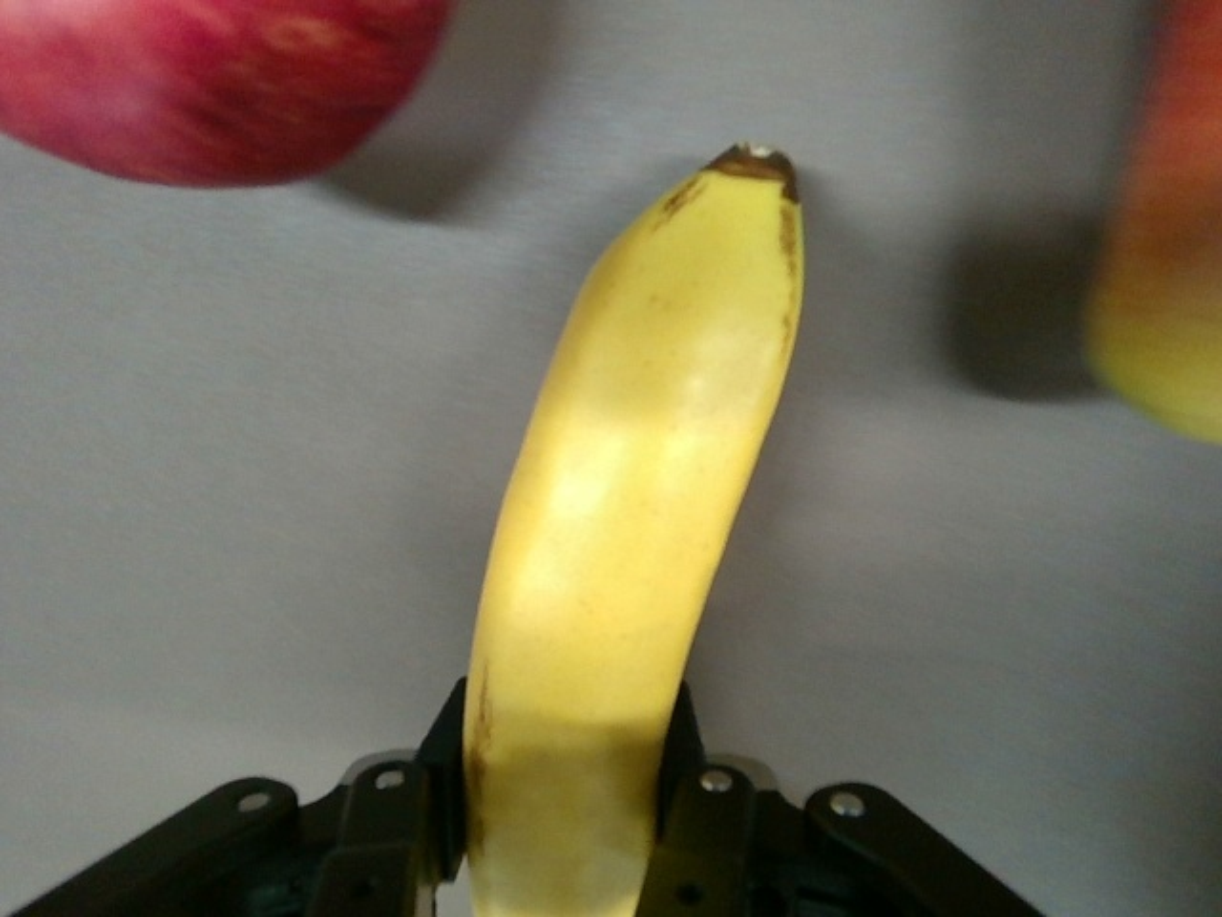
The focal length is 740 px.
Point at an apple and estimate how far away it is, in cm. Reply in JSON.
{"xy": [201, 94], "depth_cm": 8.9}
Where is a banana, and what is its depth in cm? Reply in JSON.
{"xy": [655, 405], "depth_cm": 11.1}
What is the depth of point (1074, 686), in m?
0.15
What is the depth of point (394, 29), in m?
0.10
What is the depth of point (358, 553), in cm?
17.0
